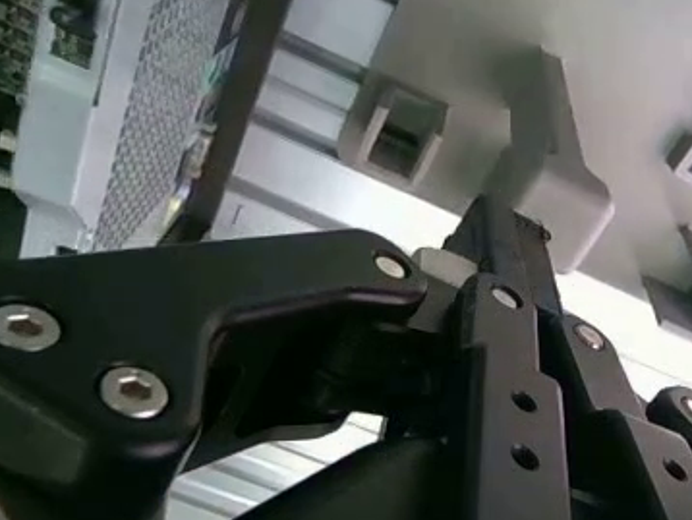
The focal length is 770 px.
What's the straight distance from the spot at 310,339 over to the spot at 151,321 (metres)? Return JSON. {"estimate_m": 0.028}
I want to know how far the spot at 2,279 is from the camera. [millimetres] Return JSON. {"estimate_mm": 80}
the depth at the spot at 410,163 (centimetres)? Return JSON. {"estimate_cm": 33.7}
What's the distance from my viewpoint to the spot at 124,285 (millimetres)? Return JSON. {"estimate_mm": 87}
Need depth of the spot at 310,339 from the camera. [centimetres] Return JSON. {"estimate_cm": 10.7}
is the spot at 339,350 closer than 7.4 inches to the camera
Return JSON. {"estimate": true}
